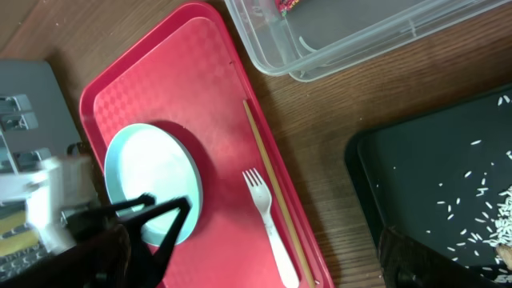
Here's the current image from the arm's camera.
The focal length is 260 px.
How far left/right must the TCP travel to sit in line with the white fork at pixel x=260, y=192 (cm)?
0.7 cm to the right.
how far from the red tray at pixel x=174, y=86 are the gripper tips right now
Measure in cm.
29.8 cm.
Say the depth of the white fork at pixel x=260, y=192. Measure in cm.
31.5 cm.
